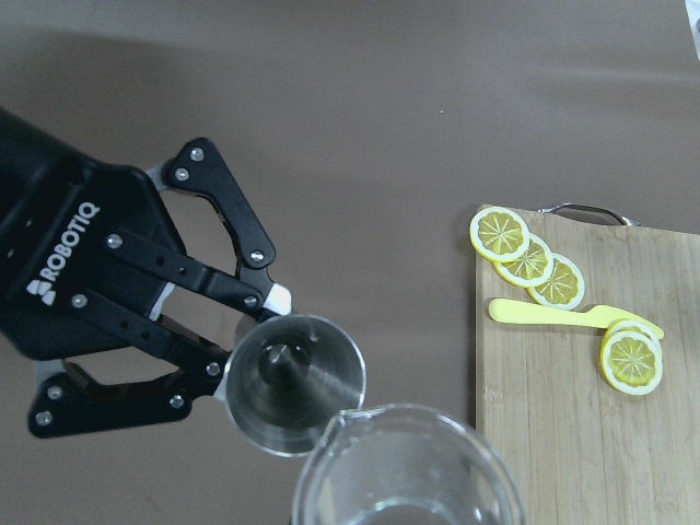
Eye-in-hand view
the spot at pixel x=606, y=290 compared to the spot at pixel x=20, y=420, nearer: the spot at pixel x=20, y=420
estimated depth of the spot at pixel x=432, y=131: 545 millimetres
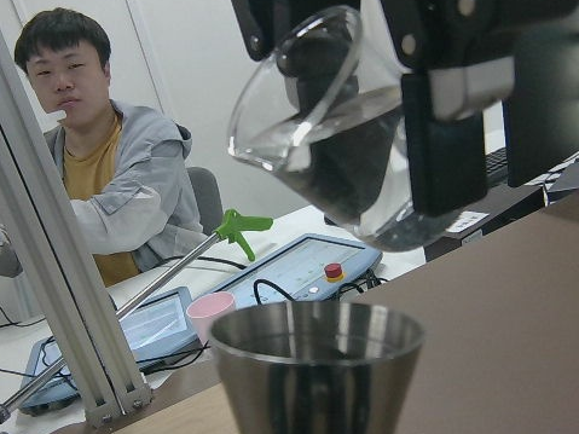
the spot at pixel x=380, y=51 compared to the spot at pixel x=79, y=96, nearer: the spot at pixel x=380, y=51
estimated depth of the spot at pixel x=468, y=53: 146 millimetres
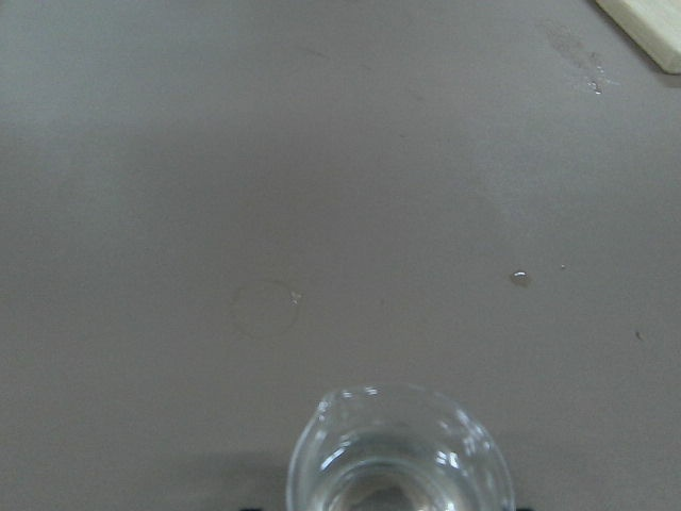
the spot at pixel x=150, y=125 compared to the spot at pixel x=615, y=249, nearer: the spot at pixel x=615, y=249
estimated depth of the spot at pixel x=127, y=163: 285 millimetres
